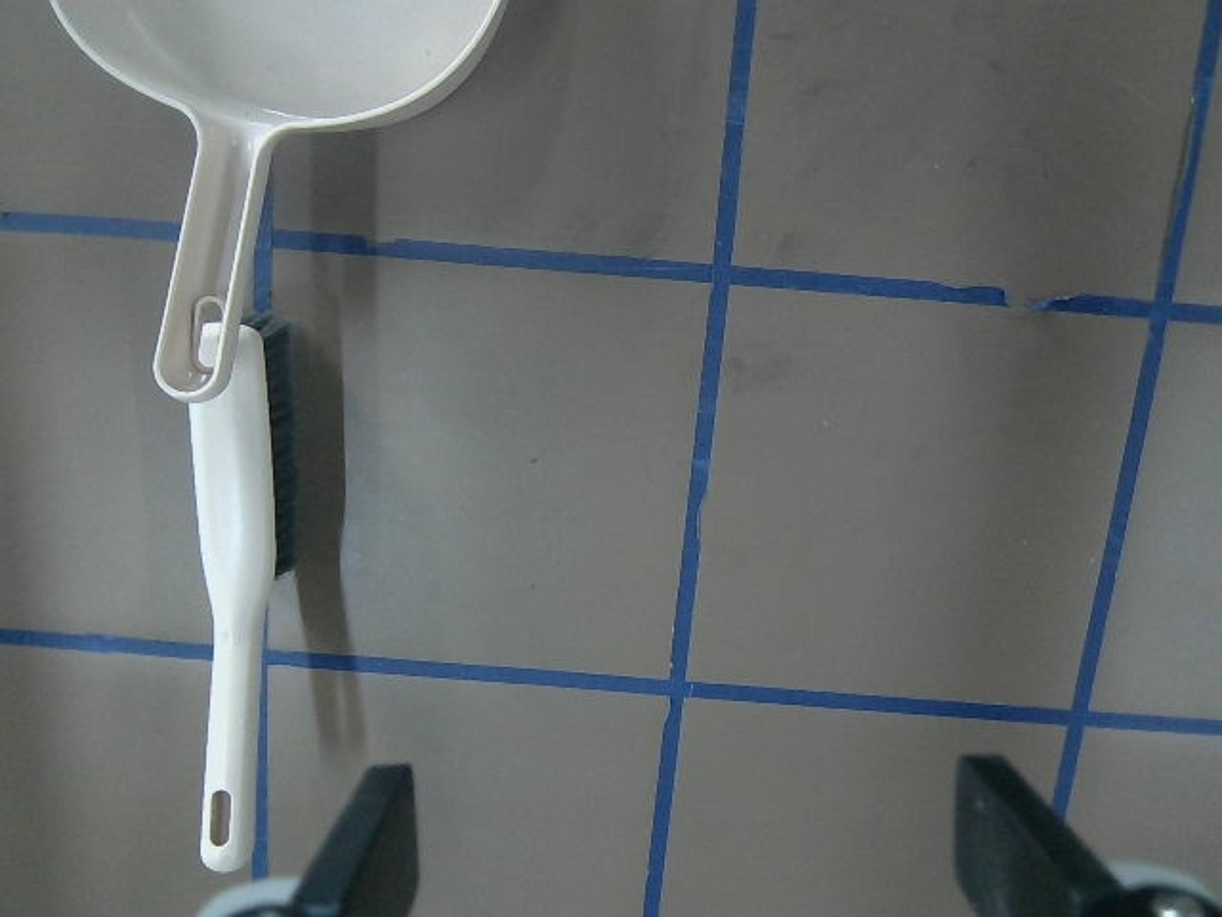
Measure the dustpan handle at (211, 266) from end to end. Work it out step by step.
True size ≈ 12.8 cm
Opposite edges: (189, 399), (236, 126)
Apparent size = √((236 - 189)² + (399 - 126)²) = 277 px
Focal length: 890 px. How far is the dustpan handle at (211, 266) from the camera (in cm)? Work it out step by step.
Distance = focal length · true size / apparent size = 890 · 12.8 / 277 = 41.1 cm
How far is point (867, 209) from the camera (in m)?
0.47
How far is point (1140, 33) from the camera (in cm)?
45.2
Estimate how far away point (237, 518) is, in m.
0.45
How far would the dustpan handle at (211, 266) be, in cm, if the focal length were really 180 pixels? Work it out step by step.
Distance = focal length · true size / apparent size = 180 · 12.8 / 277 = 8.3 cm
